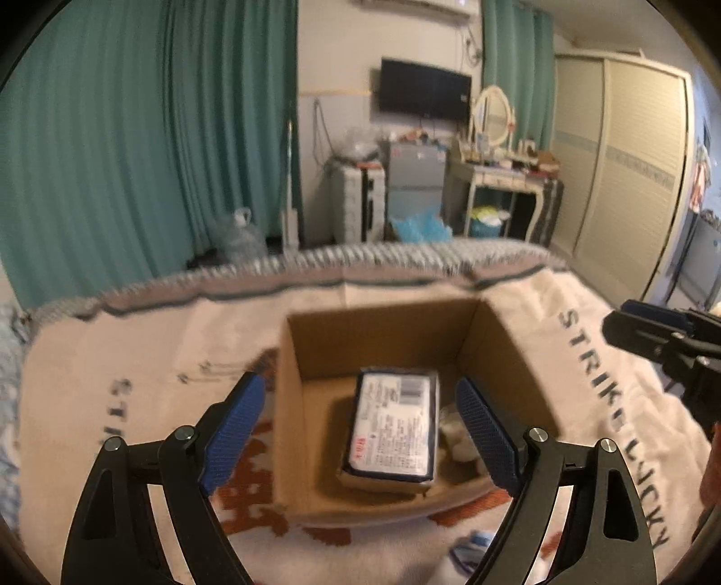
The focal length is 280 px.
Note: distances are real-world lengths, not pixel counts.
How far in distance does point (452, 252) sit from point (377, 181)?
117.5cm

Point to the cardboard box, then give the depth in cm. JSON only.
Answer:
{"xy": [383, 333], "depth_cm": 29.6}

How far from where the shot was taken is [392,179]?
158.9 cm

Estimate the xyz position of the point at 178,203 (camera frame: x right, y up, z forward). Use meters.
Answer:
(-1.284, 0.714, 1.600)

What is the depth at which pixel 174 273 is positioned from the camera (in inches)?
59.24

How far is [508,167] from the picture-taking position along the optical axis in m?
1.71

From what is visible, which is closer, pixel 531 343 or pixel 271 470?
pixel 271 470

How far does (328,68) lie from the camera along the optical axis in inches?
54.81

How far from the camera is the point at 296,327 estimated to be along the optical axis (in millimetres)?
274

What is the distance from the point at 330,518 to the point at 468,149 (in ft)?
7.22

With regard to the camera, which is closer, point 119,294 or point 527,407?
point 527,407

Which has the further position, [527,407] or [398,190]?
[398,190]

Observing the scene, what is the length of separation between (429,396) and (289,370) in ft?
0.45

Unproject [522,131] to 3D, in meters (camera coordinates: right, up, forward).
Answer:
(1.428, 1.487, 1.753)

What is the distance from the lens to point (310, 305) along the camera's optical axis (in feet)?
1.37

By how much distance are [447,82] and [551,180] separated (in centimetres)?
113.8

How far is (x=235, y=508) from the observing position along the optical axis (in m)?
0.20

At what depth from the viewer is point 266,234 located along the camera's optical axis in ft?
6.77
